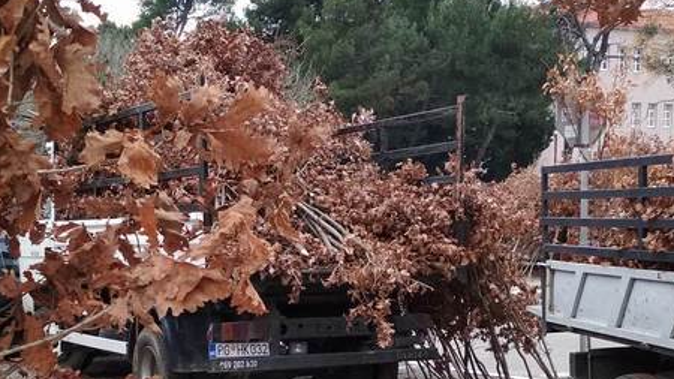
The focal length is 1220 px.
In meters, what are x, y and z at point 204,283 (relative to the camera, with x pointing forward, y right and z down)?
(2.44, -0.27, 0.19)

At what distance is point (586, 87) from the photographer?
11.9m

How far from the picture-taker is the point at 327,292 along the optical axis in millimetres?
10508

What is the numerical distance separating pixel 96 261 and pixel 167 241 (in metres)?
0.25

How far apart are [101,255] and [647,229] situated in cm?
529

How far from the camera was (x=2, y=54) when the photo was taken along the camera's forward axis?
2.15m

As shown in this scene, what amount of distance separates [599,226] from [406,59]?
3199 cm

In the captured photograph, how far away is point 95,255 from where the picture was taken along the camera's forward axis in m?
2.77

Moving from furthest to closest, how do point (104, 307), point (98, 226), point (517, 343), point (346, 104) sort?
point (346, 104), point (517, 343), point (98, 226), point (104, 307)

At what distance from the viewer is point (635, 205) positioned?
7.70 metres

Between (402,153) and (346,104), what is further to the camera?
(346,104)

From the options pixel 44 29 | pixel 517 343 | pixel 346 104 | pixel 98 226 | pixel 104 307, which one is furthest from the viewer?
pixel 346 104

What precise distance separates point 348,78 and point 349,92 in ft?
3.07

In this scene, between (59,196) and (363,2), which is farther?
(363,2)

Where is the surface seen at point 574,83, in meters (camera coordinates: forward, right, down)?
(12.43, 2.43, -1.08)

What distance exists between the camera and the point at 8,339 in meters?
2.86

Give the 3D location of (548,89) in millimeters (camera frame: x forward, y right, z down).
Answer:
(13429, 2338, -1105)

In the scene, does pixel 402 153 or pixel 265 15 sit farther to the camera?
pixel 265 15

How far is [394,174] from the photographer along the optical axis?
11.1 meters

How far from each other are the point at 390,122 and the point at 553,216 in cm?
254

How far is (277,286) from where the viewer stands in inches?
403

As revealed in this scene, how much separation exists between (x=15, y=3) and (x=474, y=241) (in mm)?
9005

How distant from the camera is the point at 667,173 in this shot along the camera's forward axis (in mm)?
7907
